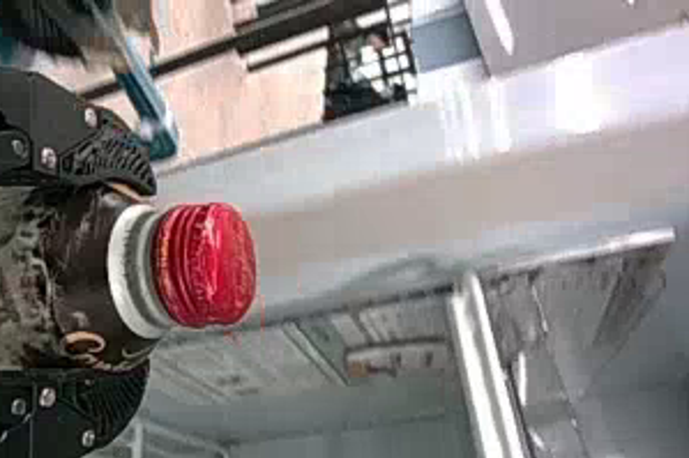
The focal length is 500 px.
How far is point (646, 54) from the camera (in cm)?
18.2
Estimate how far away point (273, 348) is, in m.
0.326
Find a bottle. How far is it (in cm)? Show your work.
Pixel: (54, 275)
Opposite edges: (76, 189), (76, 367)
Size in the image = 367 − 189 = 178 px
Actual size ≈ 5.1 cm
Depth = focal length × actual size ÷ size in the image = 500 × 5.1 ÷ 178 = 14.3 cm
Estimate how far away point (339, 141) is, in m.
0.209
